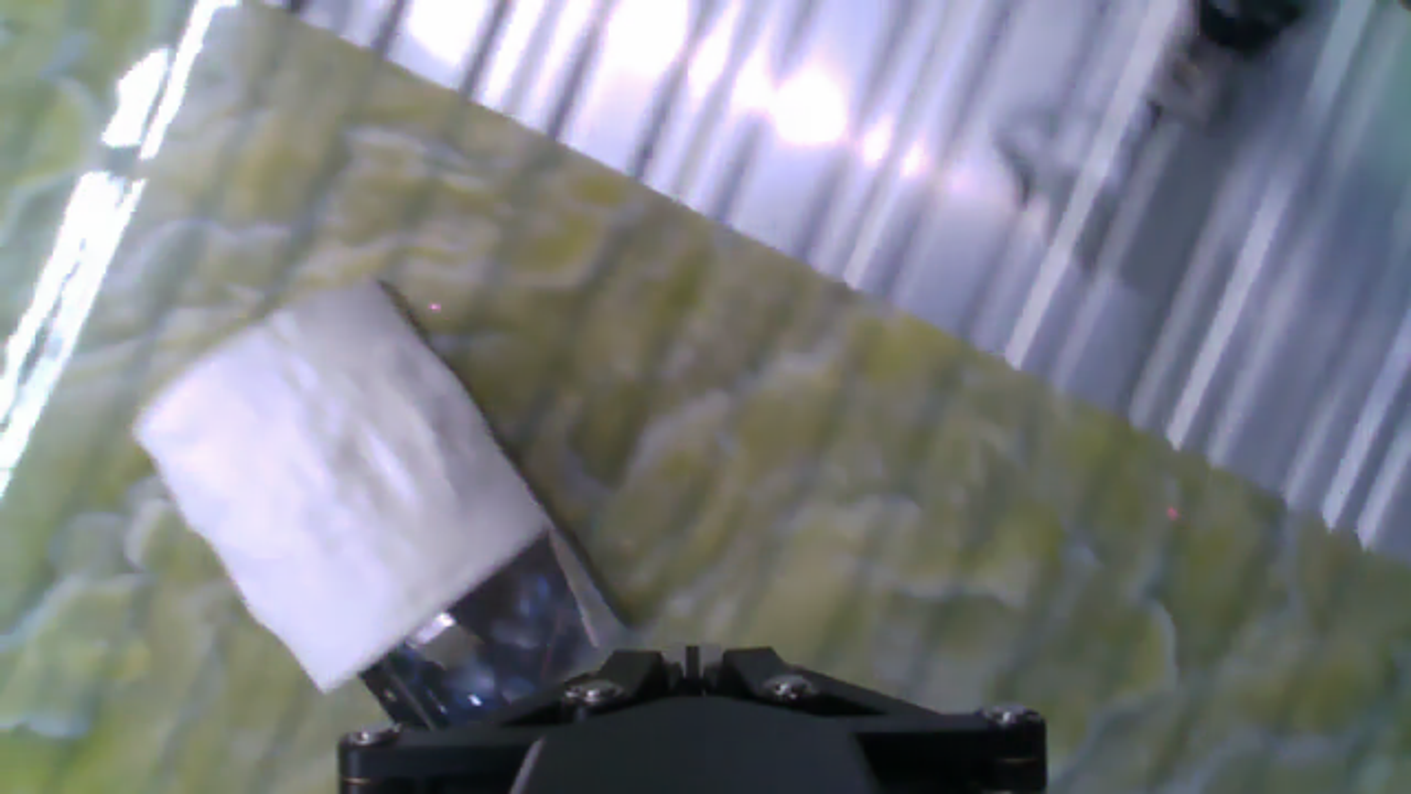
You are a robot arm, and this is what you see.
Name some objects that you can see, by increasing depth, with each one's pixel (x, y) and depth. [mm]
white paper towel: [349, 488], 313 mm
black object: [519, 634], 425 mm
corrugated metal sheet: [1233, 283], 443 mm

